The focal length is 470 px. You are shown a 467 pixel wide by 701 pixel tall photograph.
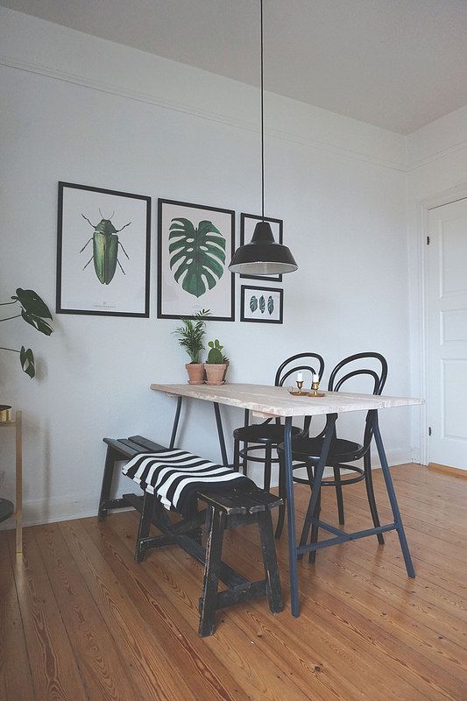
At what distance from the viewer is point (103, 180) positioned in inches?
110

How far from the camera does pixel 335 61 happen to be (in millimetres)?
3100

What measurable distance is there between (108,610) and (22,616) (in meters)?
0.29

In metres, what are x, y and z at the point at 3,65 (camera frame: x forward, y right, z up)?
(2.56, -1.26, 1.56)

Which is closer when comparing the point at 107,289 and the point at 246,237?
the point at 107,289

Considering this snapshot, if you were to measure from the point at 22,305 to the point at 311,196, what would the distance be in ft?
7.61

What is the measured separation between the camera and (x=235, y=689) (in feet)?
4.18

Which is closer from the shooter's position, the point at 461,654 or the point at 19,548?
the point at 461,654

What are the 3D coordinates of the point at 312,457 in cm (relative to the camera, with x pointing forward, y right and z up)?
(206, 35, -48)

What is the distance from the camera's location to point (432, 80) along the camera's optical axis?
131 inches

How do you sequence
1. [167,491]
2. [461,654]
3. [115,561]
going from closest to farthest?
[461,654], [167,491], [115,561]

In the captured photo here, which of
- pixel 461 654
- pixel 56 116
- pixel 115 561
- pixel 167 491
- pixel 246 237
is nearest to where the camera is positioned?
pixel 461 654

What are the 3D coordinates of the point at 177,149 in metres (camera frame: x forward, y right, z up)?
(3.06, -0.37, 1.32)

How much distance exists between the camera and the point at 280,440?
7.95 ft

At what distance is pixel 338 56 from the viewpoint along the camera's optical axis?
3043 millimetres

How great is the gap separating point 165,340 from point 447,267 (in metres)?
2.48

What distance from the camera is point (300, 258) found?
3.58m

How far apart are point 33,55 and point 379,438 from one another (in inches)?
109

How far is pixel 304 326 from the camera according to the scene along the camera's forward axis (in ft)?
11.7

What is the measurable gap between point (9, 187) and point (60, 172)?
29 cm

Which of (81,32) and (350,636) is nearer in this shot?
(350,636)

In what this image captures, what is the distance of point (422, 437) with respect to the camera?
403cm

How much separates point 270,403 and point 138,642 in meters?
0.89
